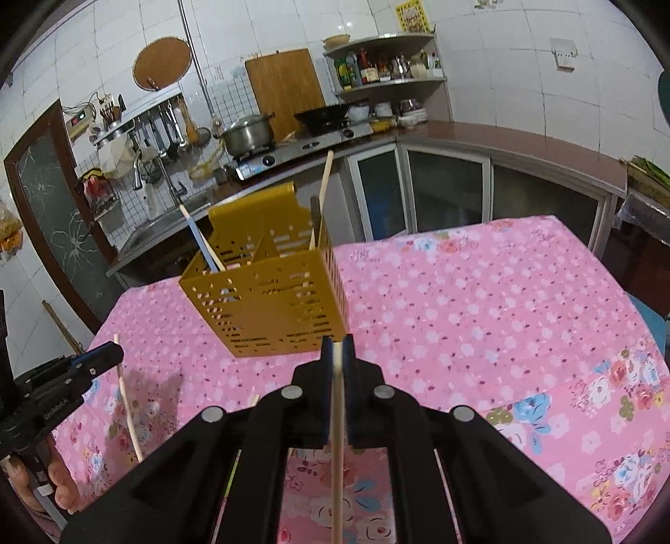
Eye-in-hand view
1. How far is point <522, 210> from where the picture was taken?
80.1 cm.
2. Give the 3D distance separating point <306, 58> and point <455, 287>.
171.1 cm.
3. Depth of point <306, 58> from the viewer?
121.6 cm.
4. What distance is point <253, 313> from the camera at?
25.1 cm.
